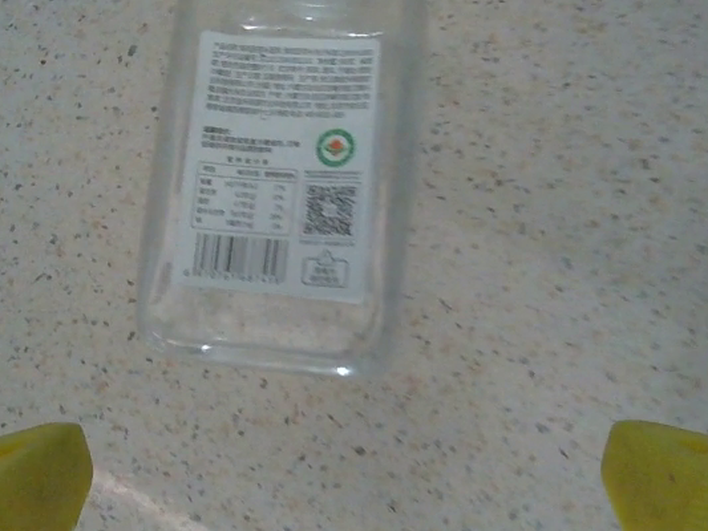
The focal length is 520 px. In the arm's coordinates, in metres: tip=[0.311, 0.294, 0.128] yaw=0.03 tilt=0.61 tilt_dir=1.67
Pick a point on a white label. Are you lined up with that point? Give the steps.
White label: at (276, 189)
Going straight down, the gripper lands at: (358, 386)
Offset right in the image ≈ -0.023 m
Offset up in the image ≈ 0.066 m
Image right, in the arm's axes = (cos(yaw), sin(yaw)) = (cos(0.03), sin(0.03)) = (1.000, 0.030)
Image up, in the arm's axes = (-sin(yaw), cos(yaw)) = (-0.030, 1.000)
Move = offset right × image right + offset up × image up = -0.023 × (1.000, 0.030) + 0.066 × (-0.030, 1.000) = (-0.025, 0.065) m
Target = tip + move = (0.311, 0.294) + (-0.025, 0.065) = (0.286, 0.359) m
Length of the move = √((-0.025)² + 0.065²) = 0.070 m
Lined up (within 0.02 m)? 0.070 ≥ 0.02, so no
